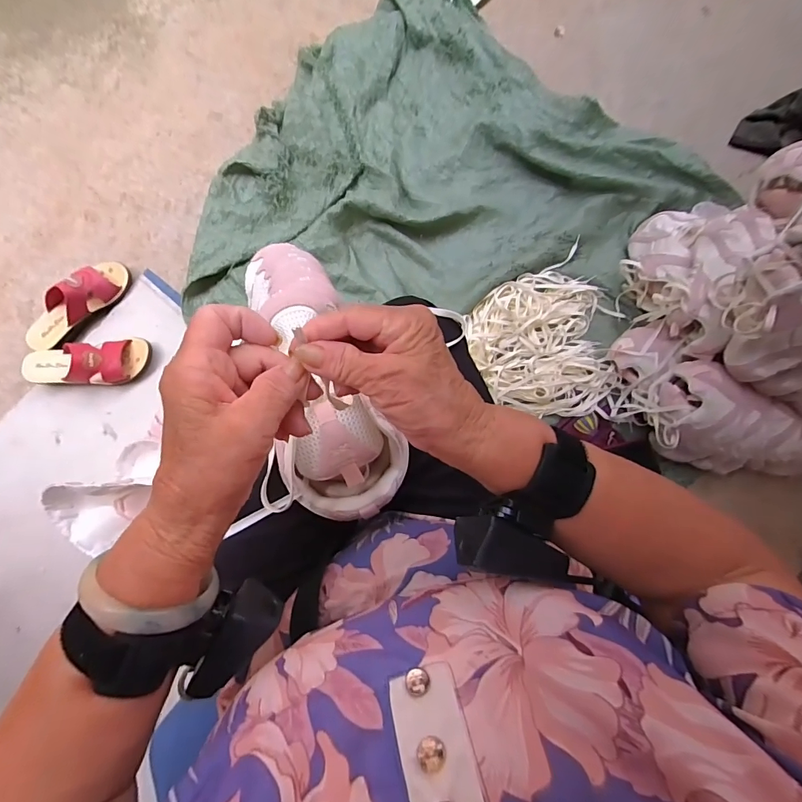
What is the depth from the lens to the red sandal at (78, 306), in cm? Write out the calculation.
Opposite edges: (25, 342), (126, 266)
Actual size across the line of sight ≈ 24.6 cm
Apparent size = √((126 - 25)² + (342 - 266)²) = 126 px
Focal length ≈ 410 px
Distance = focal length × actual size / apparent size = 410 × 24.6 / 126 = 80.0 cm
